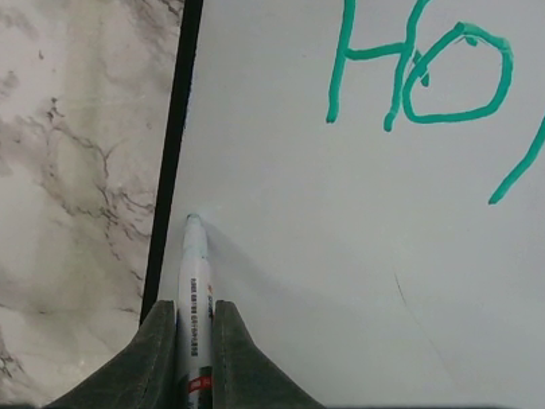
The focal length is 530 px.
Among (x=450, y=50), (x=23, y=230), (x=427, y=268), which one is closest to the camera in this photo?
(x=450, y=50)

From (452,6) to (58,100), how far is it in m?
0.253

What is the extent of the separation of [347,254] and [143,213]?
165mm

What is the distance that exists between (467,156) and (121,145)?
0.216 m

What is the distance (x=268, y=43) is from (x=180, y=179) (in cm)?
5.3

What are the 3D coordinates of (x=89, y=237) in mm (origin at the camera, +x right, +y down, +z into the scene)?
(-110, 20, 308)

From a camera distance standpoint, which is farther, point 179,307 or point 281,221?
point 281,221

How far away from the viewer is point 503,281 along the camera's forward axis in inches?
6.98

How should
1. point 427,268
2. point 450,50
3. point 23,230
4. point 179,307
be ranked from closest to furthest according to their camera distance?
point 179,307 → point 450,50 → point 427,268 → point 23,230

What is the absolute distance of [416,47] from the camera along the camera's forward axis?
160mm

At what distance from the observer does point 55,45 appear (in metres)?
0.337

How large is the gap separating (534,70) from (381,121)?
43 mm

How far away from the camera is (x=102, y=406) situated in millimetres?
73

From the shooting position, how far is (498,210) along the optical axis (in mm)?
170

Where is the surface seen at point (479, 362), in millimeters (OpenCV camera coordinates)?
(72, 56, 188)

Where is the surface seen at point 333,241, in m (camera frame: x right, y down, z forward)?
(0.020, 0.013, 0.181)

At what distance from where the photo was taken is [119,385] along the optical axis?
83mm

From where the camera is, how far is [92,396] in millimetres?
77

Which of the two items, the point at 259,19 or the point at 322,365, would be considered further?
the point at 322,365

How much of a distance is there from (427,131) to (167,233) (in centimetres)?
9.3

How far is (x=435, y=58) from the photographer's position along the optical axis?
0.160 m

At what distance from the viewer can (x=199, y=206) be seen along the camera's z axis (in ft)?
0.602

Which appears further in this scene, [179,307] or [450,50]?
[450,50]
